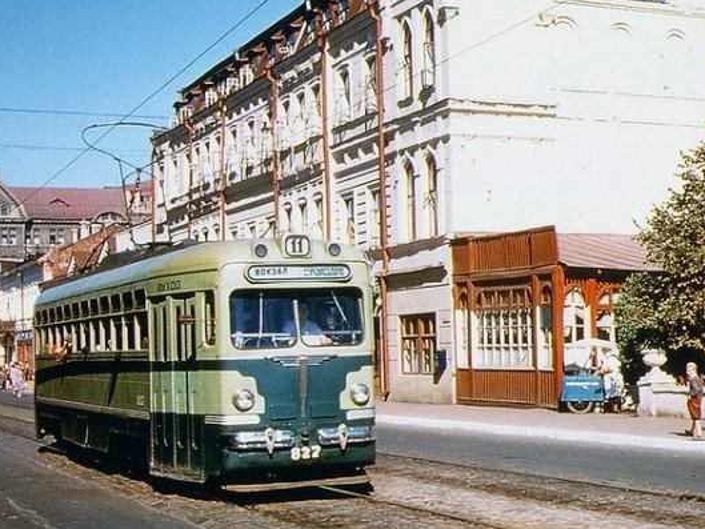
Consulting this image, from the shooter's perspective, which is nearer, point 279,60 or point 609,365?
point 609,365

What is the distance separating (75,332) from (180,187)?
43.3 m

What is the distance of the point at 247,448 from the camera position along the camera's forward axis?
14069 mm

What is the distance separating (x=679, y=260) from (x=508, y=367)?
6980 millimetres

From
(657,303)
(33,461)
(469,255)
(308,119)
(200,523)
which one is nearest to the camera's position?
(200,523)

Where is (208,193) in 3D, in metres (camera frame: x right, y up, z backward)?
(-6.29, 3.09, -57.55)

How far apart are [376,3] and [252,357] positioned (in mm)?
27715

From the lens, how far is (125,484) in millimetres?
17377

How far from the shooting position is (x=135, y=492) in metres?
16.3

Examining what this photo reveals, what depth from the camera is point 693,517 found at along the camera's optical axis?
12.7 metres

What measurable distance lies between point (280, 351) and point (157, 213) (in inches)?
2099

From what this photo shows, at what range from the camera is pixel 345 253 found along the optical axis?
1516 centimetres

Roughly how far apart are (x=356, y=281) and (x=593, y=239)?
2245 centimetres

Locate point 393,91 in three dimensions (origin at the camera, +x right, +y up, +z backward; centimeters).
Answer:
(125, 524, -3957)

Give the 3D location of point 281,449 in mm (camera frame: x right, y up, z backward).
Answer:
(-766, -2011, -14250)

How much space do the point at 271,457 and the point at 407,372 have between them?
25.7 m

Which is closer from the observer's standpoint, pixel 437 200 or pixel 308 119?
pixel 437 200

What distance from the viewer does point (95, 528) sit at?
42.7ft

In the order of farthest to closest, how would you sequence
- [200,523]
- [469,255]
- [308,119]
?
1. [308,119]
2. [469,255]
3. [200,523]

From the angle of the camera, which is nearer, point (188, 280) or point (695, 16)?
point (188, 280)

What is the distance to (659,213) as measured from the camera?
29935mm

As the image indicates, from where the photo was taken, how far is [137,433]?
16.6m

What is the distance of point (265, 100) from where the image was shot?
50640mm
